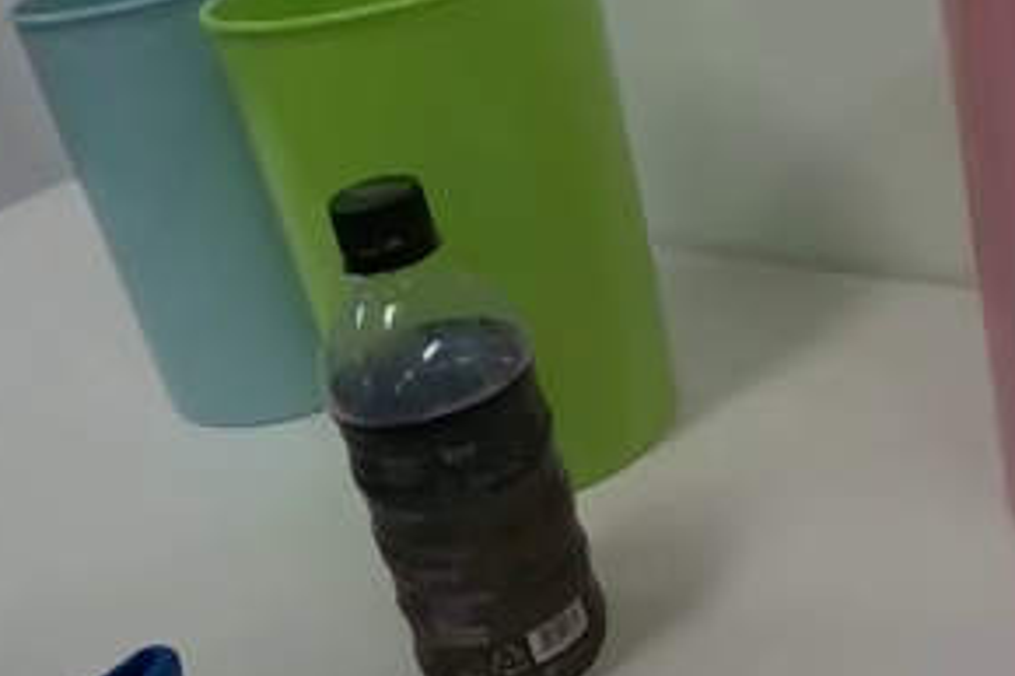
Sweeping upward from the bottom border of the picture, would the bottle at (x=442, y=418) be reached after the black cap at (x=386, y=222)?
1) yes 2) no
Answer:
2
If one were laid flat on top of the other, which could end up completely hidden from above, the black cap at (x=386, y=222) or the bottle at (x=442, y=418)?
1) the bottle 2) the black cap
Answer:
2
